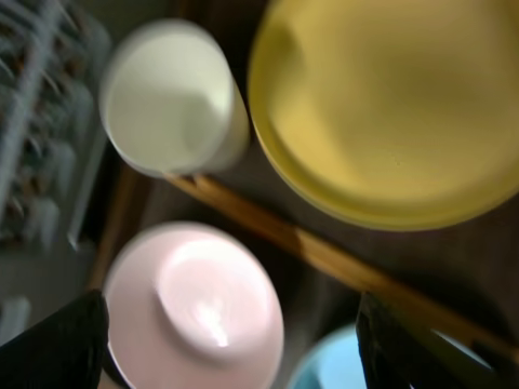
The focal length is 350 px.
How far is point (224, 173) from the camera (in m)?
0.264
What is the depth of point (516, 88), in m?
0.213
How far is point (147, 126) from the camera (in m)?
0.202
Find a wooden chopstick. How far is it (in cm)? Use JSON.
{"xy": [362, 277], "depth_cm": 23.1}
